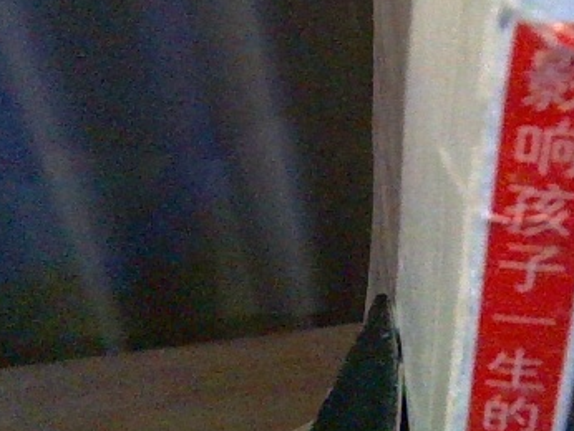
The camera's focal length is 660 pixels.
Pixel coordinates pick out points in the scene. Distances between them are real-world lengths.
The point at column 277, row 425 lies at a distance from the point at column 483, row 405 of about 24.0 cm.
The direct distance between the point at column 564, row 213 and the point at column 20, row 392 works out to 34.2 cm.
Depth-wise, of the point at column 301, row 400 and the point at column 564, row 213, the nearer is the point at column 564, row 213.
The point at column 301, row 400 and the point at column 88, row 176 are 22.3 cm apart.
